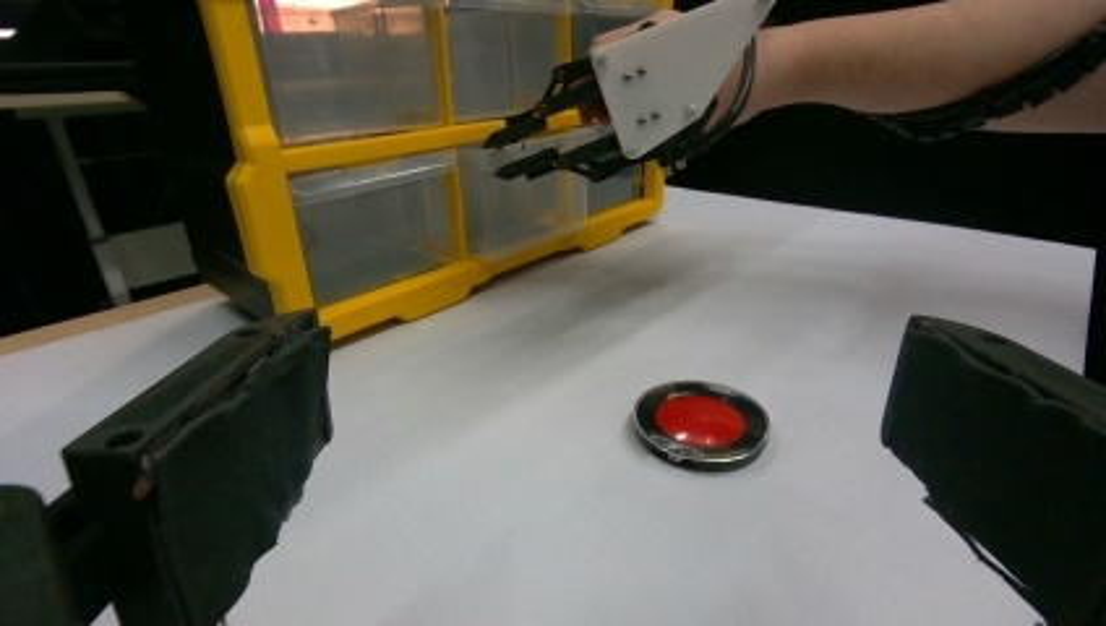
### Before I do anything, I need to know how wide the red disc @ (700, 421) is. Use centimetres. Use a full sentence.
From the image, the width of the red disc @ (700, 421) is estimated at 3.9 centimetres.

### Determine whether the red disc @ (700, 421) or the organizer @ (371, 87) is closer to the camera. Use a full sentence.
Of the organizer @ (371, 87) and the red disc @ (700, 421), the one nearer the lens is the red disc.

